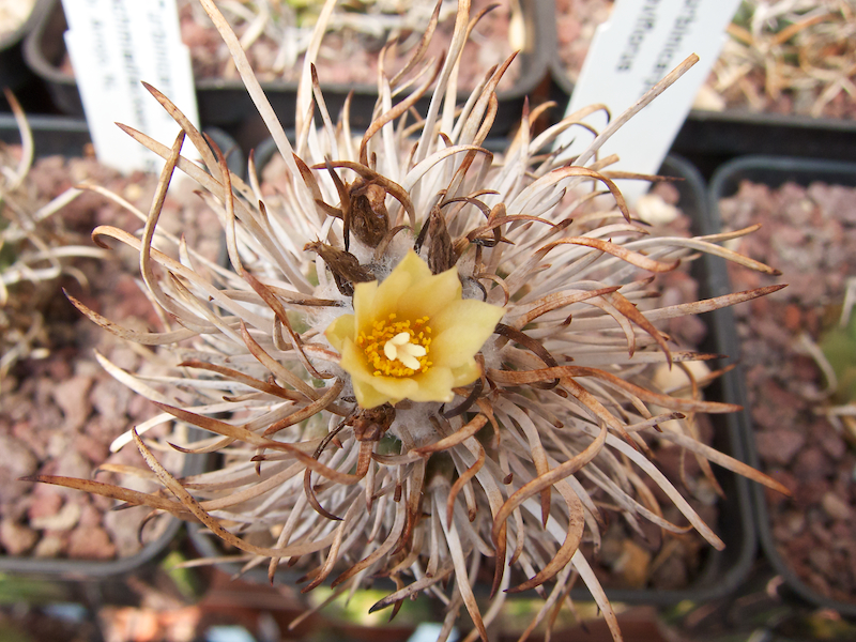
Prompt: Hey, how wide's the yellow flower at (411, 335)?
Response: 1.6 cm

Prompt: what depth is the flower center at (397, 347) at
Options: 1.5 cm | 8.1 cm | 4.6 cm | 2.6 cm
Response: 8.1 cm

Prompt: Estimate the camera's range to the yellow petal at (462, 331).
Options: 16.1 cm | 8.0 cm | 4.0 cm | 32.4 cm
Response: 8.0 cm

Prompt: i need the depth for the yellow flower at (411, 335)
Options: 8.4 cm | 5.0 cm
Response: 8.4 cm

